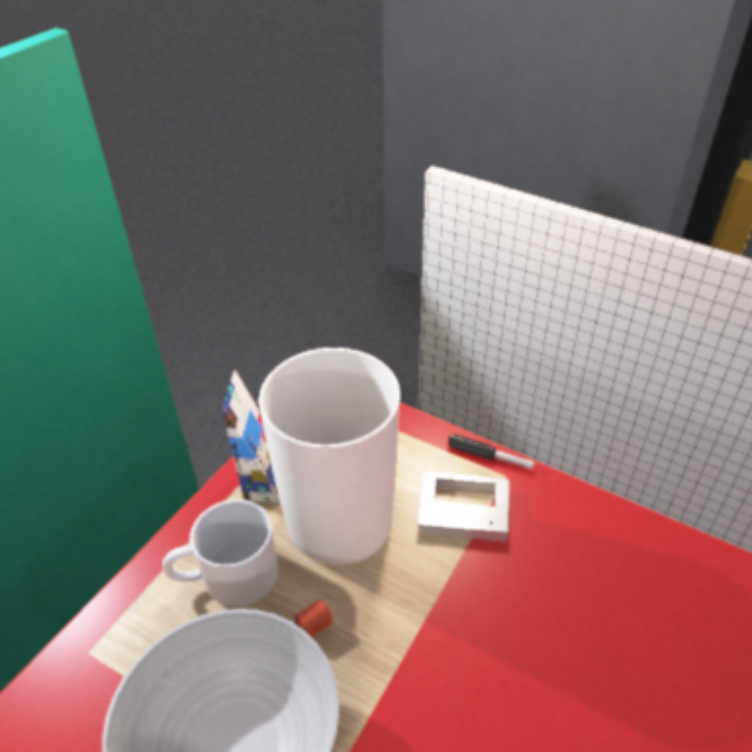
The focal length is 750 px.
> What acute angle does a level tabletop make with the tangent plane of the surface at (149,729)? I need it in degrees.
Roughly 52°.
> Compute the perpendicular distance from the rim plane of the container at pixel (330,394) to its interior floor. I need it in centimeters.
Roughly 19.8 centimeters.
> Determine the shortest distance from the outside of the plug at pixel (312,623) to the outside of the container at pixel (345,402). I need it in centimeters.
Roughly 5.3 centimeters.
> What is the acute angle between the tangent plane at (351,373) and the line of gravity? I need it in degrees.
Roughly 1°.
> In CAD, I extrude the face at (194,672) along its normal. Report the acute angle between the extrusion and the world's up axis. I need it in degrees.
Roughly 51°.
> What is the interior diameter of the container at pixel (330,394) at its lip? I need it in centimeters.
Roughly 12.8 centimeters.
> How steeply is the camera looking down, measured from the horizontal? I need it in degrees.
Roughly 44°.
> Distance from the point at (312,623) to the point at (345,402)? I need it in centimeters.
Roughly 22.9 centimeters.
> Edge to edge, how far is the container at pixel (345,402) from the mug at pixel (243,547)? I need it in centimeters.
Roughly 2.0 centimeters.
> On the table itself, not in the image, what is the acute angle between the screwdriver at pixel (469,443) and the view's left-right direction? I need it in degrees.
Roughly 24°.
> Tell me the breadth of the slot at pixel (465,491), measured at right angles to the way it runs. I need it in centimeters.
Roughly 3.6 centimeters.
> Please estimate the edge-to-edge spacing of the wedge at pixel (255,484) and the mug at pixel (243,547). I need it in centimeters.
Roughly 5.6 centimeters.
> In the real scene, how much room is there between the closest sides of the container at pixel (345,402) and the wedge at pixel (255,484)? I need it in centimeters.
Roughly 1.3 centimeters.
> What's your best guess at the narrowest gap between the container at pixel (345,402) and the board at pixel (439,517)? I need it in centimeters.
Roughly 3.0 centimeters.
